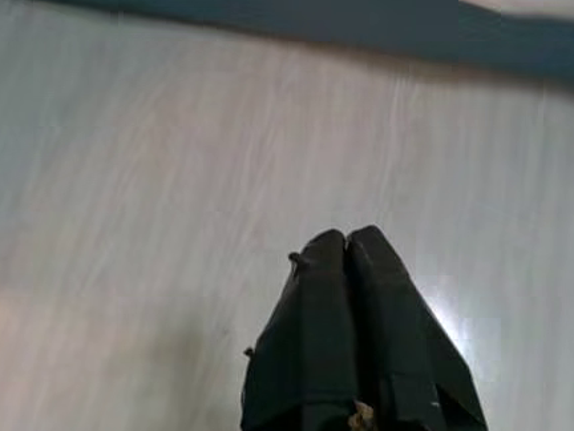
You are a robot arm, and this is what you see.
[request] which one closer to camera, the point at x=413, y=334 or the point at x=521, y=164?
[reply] the point at x=413, y=334
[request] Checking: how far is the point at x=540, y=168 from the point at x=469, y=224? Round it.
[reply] approximately 0.12 m
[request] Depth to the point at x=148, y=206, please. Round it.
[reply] approximately 0.73 m
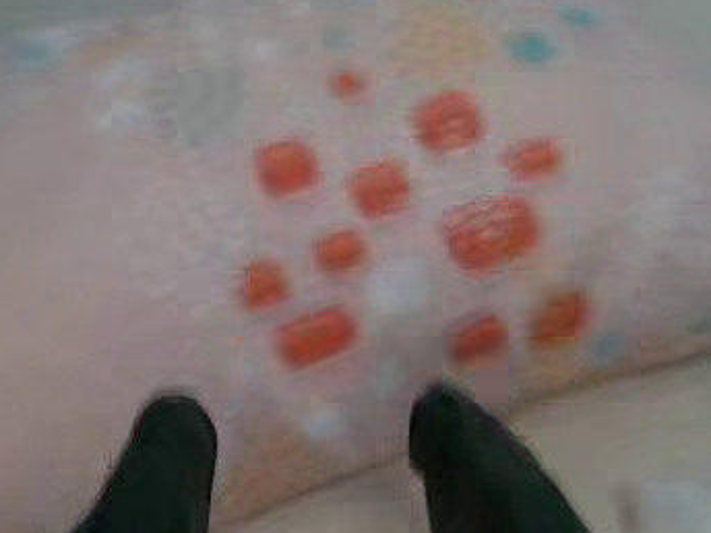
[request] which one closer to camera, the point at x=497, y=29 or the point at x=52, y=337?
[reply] the point at x=52, y=337
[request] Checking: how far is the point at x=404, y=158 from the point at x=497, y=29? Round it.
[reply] approximately 0.10 m
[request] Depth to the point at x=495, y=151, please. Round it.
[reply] approximately 0.41 m
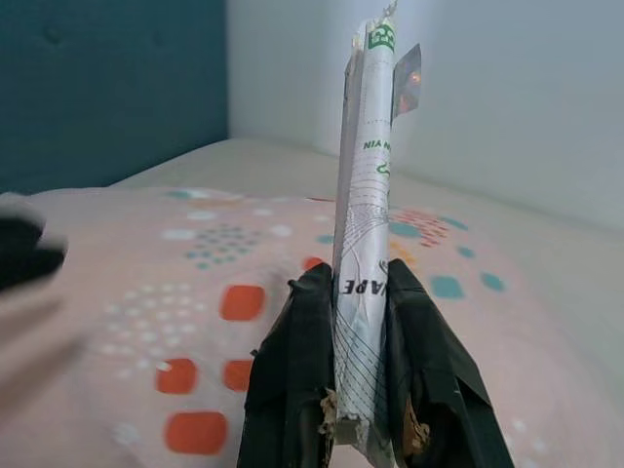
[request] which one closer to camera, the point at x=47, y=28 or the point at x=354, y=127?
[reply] the point at x=354, y=127
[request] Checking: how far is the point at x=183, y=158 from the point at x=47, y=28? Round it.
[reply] approximately 0.34 m
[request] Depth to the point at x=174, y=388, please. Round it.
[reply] approximately 0.23 m
